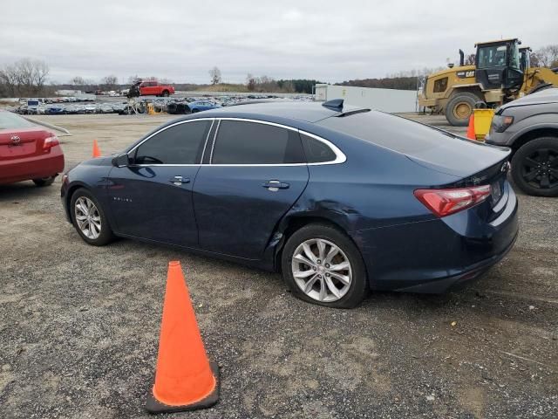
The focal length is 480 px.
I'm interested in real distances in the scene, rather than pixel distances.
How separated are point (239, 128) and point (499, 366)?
267cm

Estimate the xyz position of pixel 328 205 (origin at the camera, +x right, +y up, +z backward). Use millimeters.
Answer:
(358, 28, -3486)

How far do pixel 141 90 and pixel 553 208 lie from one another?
61.9 metres

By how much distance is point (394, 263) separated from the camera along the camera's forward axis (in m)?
3.33

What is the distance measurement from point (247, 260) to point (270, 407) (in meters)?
1.61

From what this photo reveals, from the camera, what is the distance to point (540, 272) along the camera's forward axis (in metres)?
4.20

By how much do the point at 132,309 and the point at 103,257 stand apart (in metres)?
1.41

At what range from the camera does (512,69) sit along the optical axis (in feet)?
59.5

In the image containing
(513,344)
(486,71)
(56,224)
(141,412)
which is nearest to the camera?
(141,412)

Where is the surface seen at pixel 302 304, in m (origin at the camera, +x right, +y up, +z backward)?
(0.18, -0.75, -3.80)

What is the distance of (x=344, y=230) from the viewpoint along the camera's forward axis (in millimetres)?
3508

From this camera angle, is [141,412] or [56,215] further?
[56,215]

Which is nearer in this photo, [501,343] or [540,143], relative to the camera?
[501,343]

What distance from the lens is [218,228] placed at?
4.15 m

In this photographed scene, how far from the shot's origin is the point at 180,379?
8.68 feet

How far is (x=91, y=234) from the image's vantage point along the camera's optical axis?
540 centimetres

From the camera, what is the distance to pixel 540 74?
18.1 metres

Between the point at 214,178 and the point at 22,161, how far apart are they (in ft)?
15.9

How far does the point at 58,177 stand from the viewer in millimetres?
10055

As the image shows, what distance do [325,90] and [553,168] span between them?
29695mm

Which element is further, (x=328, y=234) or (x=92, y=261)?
(x=92, y=261)

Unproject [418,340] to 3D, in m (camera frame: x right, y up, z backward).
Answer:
(0.94, -0.88, -3.22)

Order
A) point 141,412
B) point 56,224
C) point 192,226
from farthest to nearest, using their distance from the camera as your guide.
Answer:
point 56,224, point 192,226, point 141,412
